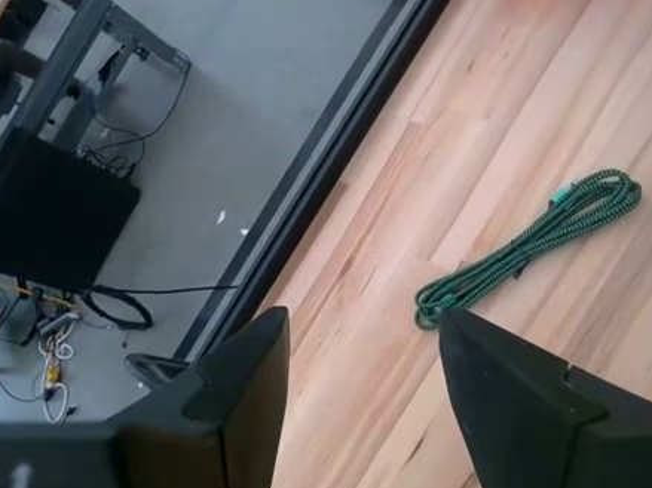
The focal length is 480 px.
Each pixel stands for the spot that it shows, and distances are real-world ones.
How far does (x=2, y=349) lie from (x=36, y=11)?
1981 mm

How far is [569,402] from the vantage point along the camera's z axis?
2.47 inches

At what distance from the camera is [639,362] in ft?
0.900

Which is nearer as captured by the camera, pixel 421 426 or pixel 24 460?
pixel 24 460

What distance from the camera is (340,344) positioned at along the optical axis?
15.64 inches

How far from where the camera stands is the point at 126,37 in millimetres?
2526

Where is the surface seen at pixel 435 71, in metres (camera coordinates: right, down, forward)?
(0.101, -0.159, 0.443)

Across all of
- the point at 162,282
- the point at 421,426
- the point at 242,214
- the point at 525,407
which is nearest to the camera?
the point at 525,407

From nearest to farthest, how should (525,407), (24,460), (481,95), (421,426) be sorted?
(24,460) < (525,407) < (421,426) < (481,95)

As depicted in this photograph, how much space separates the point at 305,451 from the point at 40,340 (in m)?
2.565

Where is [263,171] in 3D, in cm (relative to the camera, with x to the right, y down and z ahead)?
(-24.9, -29.0, 191.8)

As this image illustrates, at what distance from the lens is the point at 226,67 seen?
93.40 inches

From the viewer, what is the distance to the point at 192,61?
2.605 metres

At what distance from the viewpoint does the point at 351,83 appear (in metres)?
1.802

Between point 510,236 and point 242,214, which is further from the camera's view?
point 242,214

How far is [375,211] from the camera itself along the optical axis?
42.7 cm

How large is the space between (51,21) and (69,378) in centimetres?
206.8

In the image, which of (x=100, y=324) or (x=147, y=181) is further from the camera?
(x=147, y=181)

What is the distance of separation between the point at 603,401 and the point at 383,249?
1.127 feet

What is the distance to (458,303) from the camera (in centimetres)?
34.5

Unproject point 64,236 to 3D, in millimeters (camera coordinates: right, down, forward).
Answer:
(-1208, -34, 2206)

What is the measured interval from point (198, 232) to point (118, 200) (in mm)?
597

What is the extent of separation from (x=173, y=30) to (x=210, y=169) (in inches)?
50.09
